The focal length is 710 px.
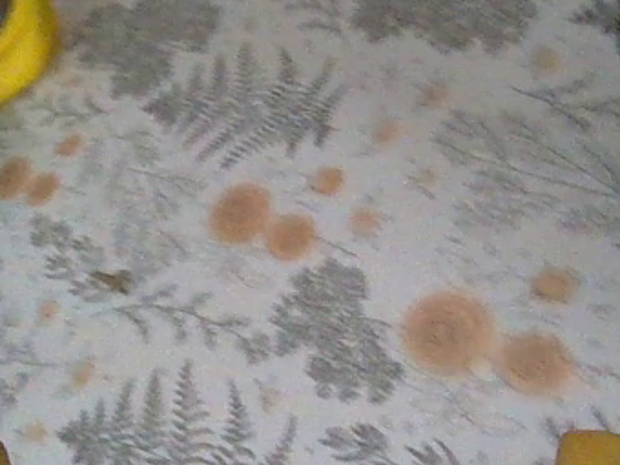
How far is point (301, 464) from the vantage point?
339mm

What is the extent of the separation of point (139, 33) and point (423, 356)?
0.359m

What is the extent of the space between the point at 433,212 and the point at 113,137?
0.822 feet

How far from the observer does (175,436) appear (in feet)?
1.219

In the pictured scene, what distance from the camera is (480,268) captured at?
0.350m

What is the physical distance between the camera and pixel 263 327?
15.06 inches

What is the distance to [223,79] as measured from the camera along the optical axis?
48.9 cm

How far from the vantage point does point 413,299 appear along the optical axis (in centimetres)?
35.7

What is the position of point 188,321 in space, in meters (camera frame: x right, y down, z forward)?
(-0.069, 0.050, 0.403)

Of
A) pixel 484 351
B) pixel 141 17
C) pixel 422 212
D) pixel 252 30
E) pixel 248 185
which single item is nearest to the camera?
pixel 484 351

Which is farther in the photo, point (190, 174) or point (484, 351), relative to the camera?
point (190, 174)

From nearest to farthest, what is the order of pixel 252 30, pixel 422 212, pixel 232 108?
pixel 422 212 → pixel 232 108 → pixel 252 30

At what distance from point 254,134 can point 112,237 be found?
11.5cm

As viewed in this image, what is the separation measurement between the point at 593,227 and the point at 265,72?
0.238m

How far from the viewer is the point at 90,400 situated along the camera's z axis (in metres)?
0.404

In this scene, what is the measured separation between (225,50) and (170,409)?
0.843ft

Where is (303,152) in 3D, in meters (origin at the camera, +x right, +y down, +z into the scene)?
(-0.004, -0.049, 0.429)

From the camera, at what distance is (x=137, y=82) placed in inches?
20.67

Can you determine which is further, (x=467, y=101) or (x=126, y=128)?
(x=126, y=128)

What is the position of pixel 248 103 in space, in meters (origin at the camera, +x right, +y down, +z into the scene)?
(-0.041, -0.086, 0.468)

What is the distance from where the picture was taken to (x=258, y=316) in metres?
0.387

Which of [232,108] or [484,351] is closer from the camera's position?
[484,351]

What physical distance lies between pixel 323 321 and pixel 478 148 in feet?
0.405
